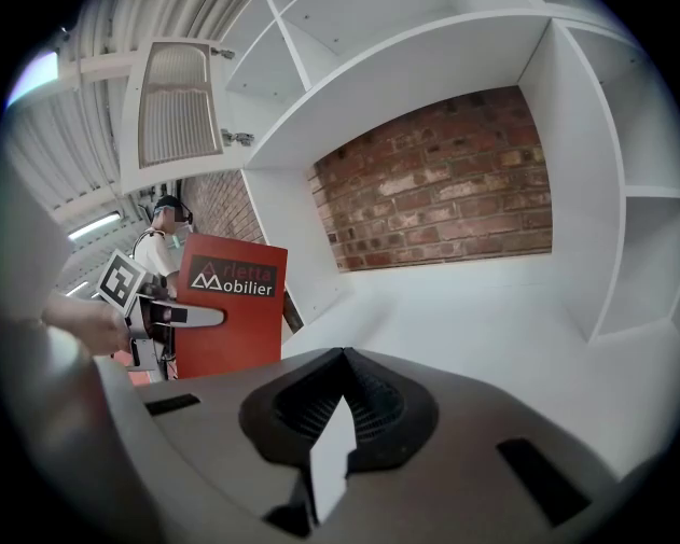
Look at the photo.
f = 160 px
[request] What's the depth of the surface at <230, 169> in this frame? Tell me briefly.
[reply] 33.5 centimetres, roughly.
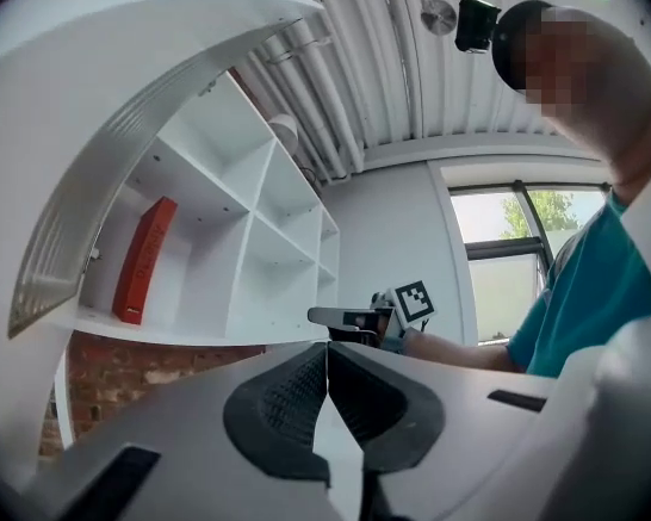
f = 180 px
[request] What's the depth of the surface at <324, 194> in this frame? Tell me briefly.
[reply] 164.1 centimetres, roughly.
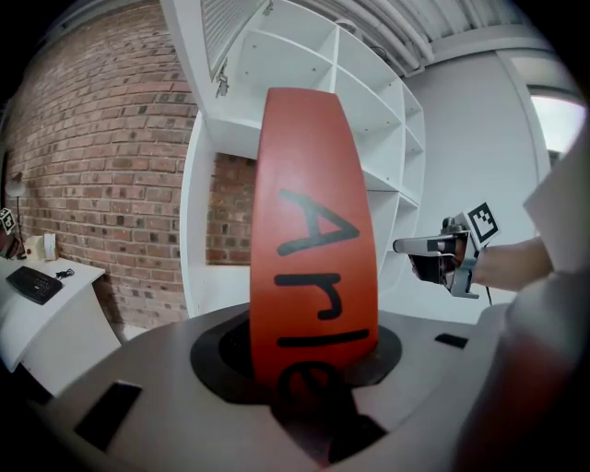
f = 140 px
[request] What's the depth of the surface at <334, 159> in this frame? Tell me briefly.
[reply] 6.6 centimetres, roughly.
